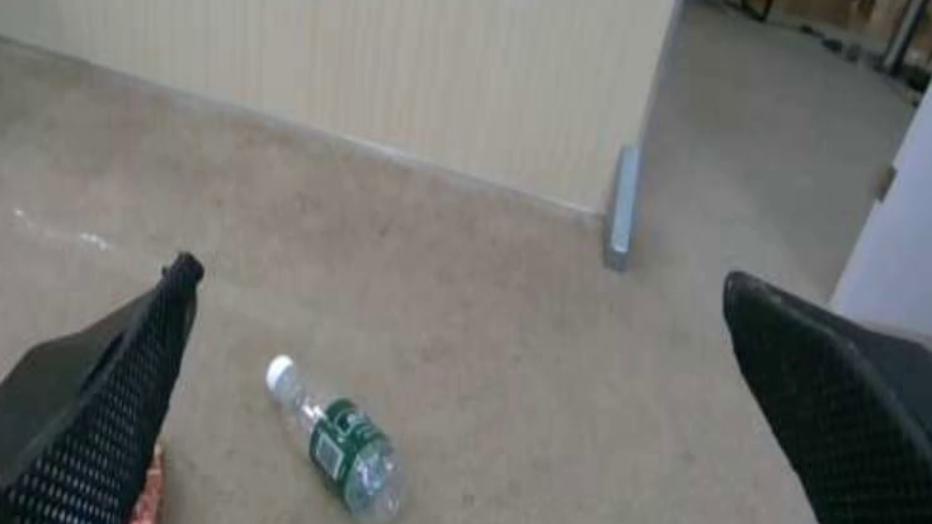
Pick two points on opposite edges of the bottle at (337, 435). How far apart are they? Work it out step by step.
Actual span: about 6.1 cm
Edge pixels: (308, 455), (367, 416)
Span in pixels = sqrt((367 - 308)^2 + (455 - 416)^2) = 71 px
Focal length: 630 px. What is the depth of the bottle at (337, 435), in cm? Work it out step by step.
Distance from the camera = focal length * actual span / span in pixels = 630 * 6.1 / 71 = 54.1 cm
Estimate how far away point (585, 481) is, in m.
0.66
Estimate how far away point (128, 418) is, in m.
0.10
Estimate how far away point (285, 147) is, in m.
1.07
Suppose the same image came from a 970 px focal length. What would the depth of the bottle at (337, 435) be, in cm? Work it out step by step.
Distance from the camera = focal length * actual span / span in pixels = 970 * 6.1 / 71 = 83.3 cm
